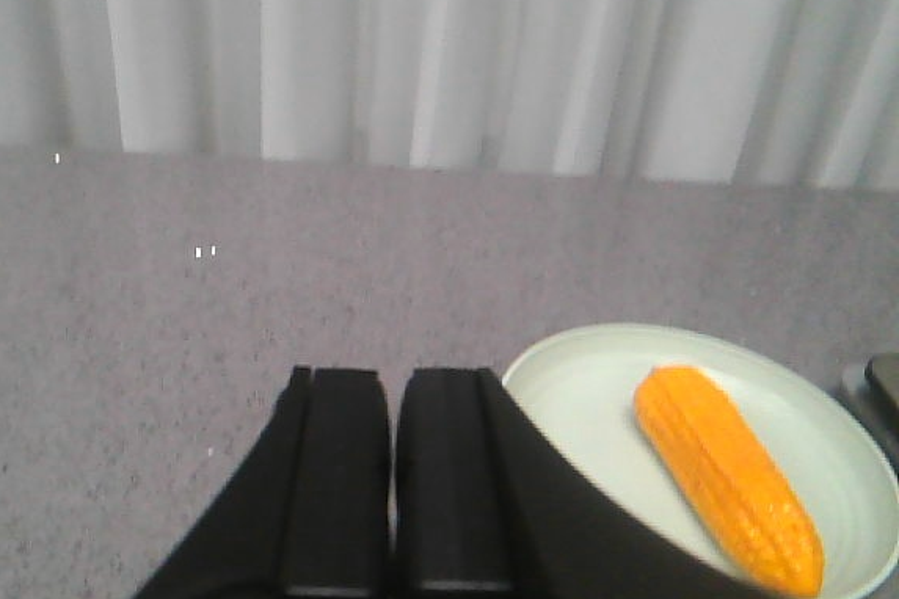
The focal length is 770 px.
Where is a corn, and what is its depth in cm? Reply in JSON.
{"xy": [722, 469], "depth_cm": 36.7}
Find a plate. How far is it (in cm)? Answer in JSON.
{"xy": [573, 383], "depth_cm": 46.2}
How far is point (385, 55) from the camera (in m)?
0.724
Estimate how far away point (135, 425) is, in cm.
42.8
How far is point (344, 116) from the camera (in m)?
0.751
